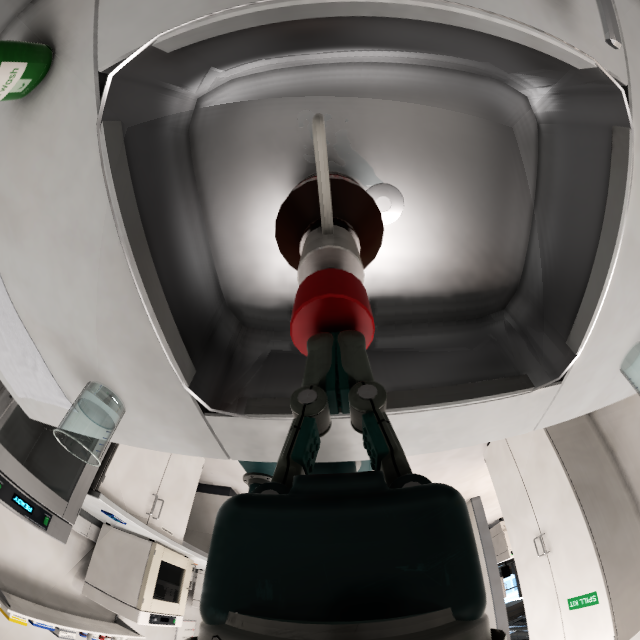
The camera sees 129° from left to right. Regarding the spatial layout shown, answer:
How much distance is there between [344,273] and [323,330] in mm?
32

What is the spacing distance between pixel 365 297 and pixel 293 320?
0.036 meters

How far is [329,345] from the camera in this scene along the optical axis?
11.4 centimetres

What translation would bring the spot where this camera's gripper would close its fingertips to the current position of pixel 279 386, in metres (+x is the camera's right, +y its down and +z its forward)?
(-0.065, 0.078, 0.280)

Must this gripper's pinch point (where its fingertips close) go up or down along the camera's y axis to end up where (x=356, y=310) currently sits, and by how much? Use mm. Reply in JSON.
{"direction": "up", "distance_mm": 21}

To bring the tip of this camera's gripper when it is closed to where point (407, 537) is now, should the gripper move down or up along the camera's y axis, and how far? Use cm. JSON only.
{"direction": "down", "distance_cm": 2.4}

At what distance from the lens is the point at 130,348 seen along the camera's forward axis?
0.294 meters

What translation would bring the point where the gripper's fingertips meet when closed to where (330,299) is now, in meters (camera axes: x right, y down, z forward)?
(-0.003, -0.026, 0.003)

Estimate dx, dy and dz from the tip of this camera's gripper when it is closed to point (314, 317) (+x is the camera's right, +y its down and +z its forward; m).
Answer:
(-0.010, -0.018, 0.009)

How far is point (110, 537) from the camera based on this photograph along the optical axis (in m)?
1.154

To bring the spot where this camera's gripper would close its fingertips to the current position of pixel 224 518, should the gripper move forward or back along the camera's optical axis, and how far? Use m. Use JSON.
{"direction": "back", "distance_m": 0.070}

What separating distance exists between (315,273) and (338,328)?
0.108 feet

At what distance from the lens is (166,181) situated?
11.34 inches

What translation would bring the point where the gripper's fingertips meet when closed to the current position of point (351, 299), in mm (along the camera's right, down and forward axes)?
(6, -26, 4)

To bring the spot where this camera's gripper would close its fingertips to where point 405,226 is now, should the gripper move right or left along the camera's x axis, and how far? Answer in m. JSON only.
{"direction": "right", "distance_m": 0.122}

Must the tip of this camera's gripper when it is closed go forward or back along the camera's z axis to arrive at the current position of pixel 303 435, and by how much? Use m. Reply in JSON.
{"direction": "back", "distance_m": 0.038}

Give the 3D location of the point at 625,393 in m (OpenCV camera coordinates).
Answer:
(0.686, 0.165, 0.356)

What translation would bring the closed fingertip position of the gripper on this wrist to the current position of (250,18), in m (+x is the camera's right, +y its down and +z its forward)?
(-0.062, -0.254, 0.009)

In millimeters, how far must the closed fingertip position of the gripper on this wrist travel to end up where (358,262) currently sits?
80

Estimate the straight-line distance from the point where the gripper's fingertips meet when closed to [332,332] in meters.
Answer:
0.013
